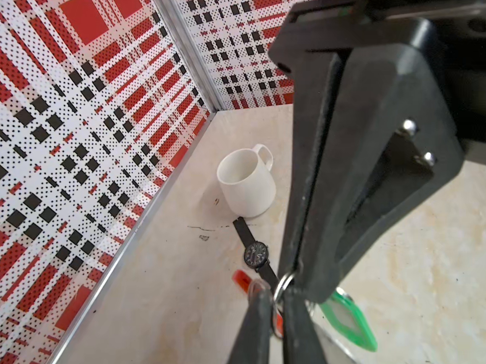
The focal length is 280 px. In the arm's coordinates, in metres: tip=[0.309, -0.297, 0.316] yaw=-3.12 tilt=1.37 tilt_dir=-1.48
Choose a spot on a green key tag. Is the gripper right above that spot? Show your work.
Green key tag: at (341, 311)
Spot straight below the gripper: below the image
Gap right in the image ≈ 0.018 m
Gap up in the image ≈ 0.014 m
Image right, in the arm's axes = (cos(yaw), sin(yaw)) = (cos(-3.12), sin(-3.12)) = (-1.000, -0.022)
Image up, in the arm's axes = (-sin(yaw), cos(yaw)) = (0.022, -1.000)
Move = gap right × image right + gap up × image up = 0.018 × (-1.000, -0.022) + 0.014 × (0.022, -1.000) = (-0.018, -0.014) m
Goal = tip + move = (0.309, -0.297) + (-0.018, -0.014) = (0.291, -0.311) m
Distance to move = √((-0.018)² + (-0.014)²) = 0.023 m
Lined up (within 0.02 m)? 0.023 ≥ 0.02, so no
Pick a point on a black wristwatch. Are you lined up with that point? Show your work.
Black wristwatch: at (254, 255)
Spot straight below the gripper: below the image
Gap right in the image ≈ -0.127 m
Gap up in the image ≈ 0.210 m
Image right, in the arm's axes = (cos(yaw), sin(yaw)) = (cos(-3.12), sin(-3.12)) = (-1.000, -0.022)
Image up, in the arm's axes = (-sin(yaw), cos(yaw)) = (0.022, -1.000)
Move = gap right × image right + gap up × image up = -0.127 × (-1.000, -0.022) + 0.210 × (0.022, -1.000) = (0.132, -0.207) m
Goal = tip + move = (0.309, -0.297) + (0.132, -0.207) = (0.441, -0.504) m
Distance to move = √(0.132² + (-0.207)²) = 0.246 m
Lined up (within 0.02 m)? 0.246 ≥ 0.02, so no
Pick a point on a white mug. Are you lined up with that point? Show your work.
White mug: at (254, 201)
Spot straight below the gripper: below the image
Gap right in the image ≈ -0.119 m
Gap up in the image ≈ 0.288 m
Image right, in the arm's axes = (cos(yaw), sin(yaw)) = (cos(-3.12), sin(-3.12)) = (-1.000, -0.022)
Image up, in the arm's axes = (-sin(yaw), cos(yaw)) = (0.022, -1.000)
Move = gap right × image right + gap up × image up = -0.119 × (-1.000, -0.022) + 0.288 × (0.022, -1.000) = (0.125, -0.285) m
Goal = tip + move = (0.309, -0.297) + (0.125, -0.285) = (0.434, -0.582) m
Distance to move = √(0.125² + (-0.285)²) = 0.311 m
Lined up (within 0.02 m)? 0.311 ≥ 0.02, so no
